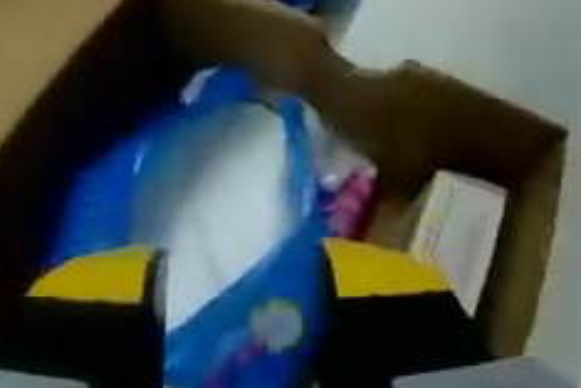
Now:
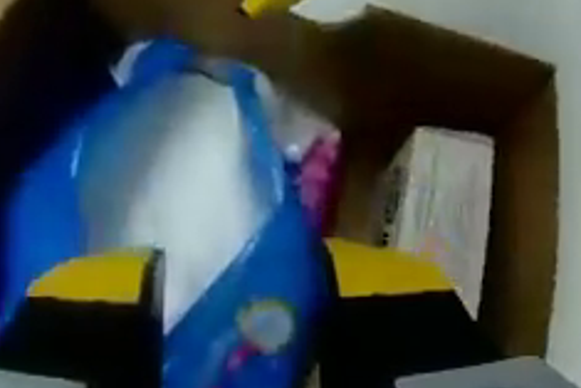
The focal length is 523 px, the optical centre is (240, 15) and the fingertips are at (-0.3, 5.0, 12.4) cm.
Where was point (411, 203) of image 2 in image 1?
[420, 240]
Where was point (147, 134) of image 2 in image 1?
[203, 151]
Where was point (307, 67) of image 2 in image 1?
[350, 108]
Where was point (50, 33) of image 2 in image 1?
[131, 50]
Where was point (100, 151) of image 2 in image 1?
[158, 161]
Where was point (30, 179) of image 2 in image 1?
[89, 179]
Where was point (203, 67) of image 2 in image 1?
[262, 98]
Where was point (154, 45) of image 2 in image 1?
[220, 72]
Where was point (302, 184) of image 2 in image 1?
[334, 211]
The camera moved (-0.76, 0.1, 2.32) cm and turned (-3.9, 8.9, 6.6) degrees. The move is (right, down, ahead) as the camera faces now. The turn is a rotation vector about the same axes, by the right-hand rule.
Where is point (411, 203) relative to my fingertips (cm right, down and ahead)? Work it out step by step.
In image 1: (420, 240)
Lens distortion: too large to triangulate
Depth: about 13.2 cm
Right of the camera: about 4.7 cm
Down from the camera: about 5.2 cm
Offset = (right, down, depth) - fingertips = (4.7, 5.2, 13.2) - (-0.3, 5.0, 12.4) = (5.0, 0.2, 0.8) cm
Between the fingers? maybe
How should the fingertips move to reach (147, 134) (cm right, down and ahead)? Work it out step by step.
In image 1: (203, 151)
Lens distortion: too large to triangulate
Depth: about 15.0 cm
Right of the camera: about -2.8 cm
Down from the camera: about 3.5 cm
Offset = (right, down, depth) - fingertips = (-2.8, 3.5, 15.0) - (-0.3, 5.0, 12.4) = (-2.5, -1.5, 2.6) cm
Between the fingers? no
